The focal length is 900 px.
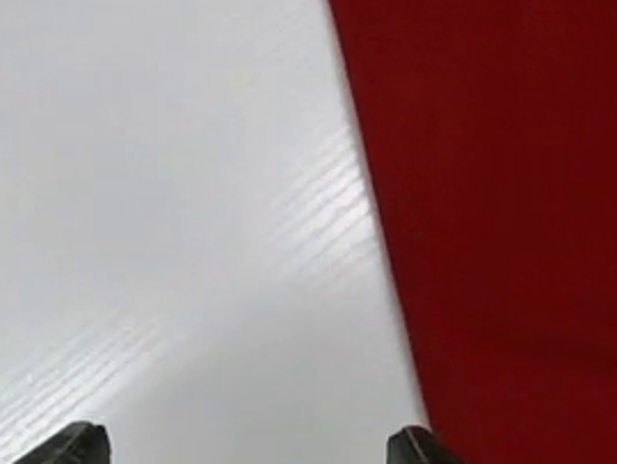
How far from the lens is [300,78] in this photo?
0.379 metres

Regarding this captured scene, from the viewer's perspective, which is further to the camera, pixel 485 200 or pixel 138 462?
pixel 485 200

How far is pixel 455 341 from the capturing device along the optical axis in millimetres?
367

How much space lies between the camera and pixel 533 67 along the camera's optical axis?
0.392 metres

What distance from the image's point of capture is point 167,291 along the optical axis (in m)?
0.354

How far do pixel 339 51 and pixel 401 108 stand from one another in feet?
0.115

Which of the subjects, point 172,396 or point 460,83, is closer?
point 172,396

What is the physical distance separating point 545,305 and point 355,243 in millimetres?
84

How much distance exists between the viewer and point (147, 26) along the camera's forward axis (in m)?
0.372

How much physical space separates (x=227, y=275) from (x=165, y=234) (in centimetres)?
2.9

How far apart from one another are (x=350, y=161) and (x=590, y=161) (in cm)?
10.4

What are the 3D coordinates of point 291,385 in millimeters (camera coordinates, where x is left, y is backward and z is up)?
(7, -356, -62)

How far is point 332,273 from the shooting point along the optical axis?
367mm

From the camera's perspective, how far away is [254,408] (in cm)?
35.2

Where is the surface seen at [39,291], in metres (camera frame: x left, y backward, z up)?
(0.105, -0.346, -0.023)

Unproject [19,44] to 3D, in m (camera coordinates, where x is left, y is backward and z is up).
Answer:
(0.115, -0.362, 0.074)

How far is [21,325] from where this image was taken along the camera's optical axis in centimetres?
34.2

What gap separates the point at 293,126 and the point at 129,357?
11.5cm

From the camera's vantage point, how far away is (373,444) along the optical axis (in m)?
0.357

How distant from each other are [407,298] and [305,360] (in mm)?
49
